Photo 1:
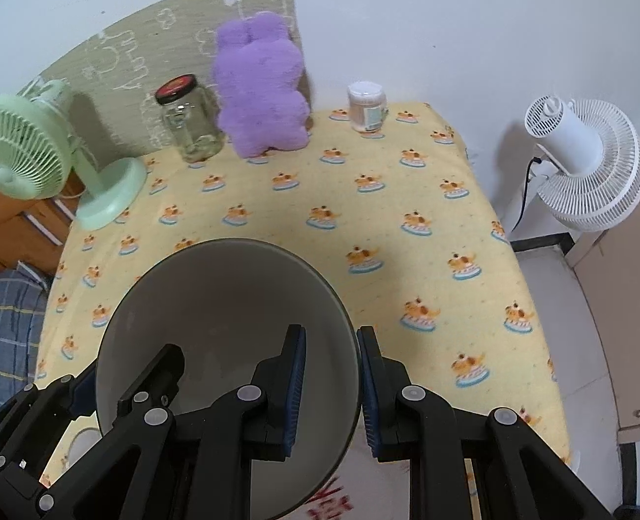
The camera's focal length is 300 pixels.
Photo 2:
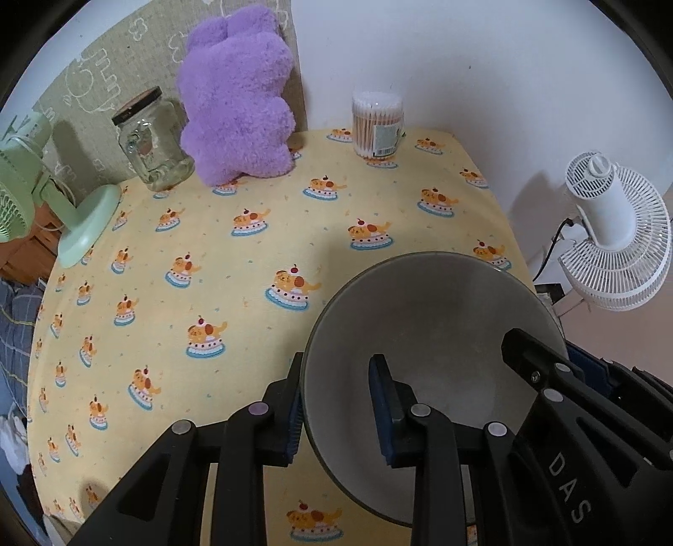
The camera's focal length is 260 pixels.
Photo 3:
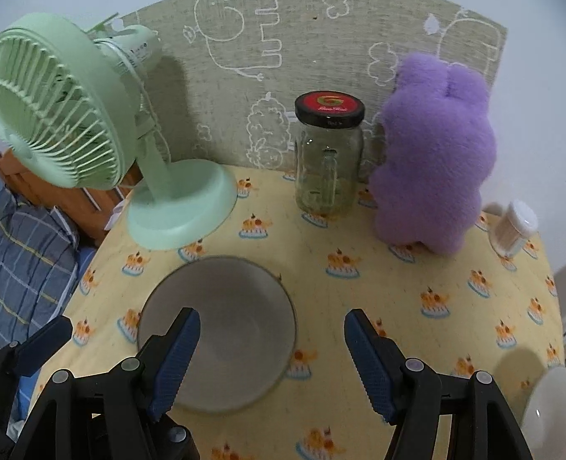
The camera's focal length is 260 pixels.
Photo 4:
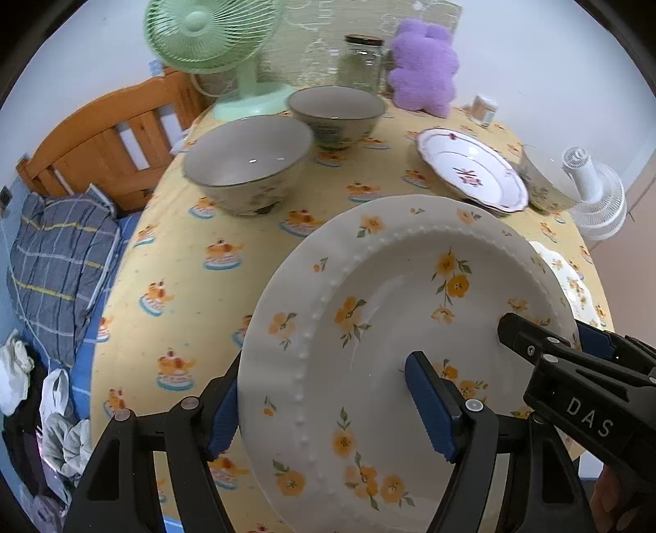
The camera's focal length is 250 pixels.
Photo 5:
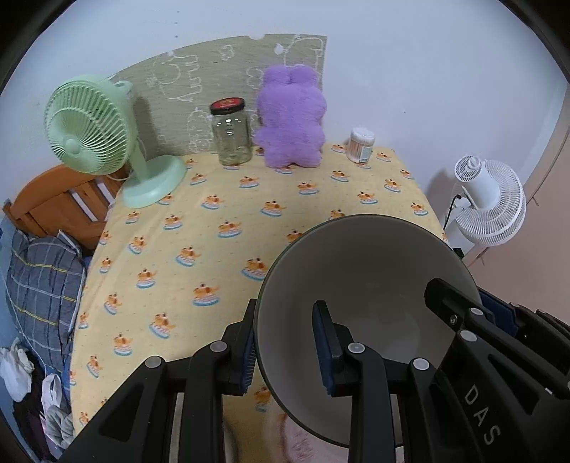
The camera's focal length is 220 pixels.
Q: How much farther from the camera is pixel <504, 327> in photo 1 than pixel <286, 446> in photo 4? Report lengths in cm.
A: 19.3
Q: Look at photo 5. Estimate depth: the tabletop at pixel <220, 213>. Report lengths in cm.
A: 37.2
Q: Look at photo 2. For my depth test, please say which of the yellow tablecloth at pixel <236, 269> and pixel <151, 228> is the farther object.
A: pixel <151, 228>
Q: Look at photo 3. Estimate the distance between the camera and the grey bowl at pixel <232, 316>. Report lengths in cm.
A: 20.7
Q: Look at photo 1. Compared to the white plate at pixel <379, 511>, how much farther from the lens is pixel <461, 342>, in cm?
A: 9.1
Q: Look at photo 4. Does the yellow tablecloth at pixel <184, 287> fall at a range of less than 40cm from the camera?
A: yes
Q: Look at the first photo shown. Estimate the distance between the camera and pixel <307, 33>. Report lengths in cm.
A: 38.1
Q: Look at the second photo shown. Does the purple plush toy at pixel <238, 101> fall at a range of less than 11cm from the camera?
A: no
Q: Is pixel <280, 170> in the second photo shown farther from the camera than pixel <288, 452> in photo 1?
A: yes
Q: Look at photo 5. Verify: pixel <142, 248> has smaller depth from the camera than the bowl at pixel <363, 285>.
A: no
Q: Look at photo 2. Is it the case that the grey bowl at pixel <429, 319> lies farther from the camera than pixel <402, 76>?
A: no
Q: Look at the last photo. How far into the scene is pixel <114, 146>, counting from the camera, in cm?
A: 23.7
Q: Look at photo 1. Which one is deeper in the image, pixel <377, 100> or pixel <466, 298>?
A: pixel <377, 100>
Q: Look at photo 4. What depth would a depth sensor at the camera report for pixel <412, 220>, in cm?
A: 12.3
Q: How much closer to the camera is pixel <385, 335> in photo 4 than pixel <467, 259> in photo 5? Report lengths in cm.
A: 88.8
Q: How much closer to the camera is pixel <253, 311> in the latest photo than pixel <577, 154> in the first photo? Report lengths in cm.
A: 26.6
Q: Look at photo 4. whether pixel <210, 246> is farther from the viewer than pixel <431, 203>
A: yes
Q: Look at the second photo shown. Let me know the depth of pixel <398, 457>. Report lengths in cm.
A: 6.3
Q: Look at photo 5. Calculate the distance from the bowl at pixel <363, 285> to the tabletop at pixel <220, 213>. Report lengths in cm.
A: 30.0
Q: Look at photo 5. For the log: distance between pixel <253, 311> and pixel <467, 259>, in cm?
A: 144.7
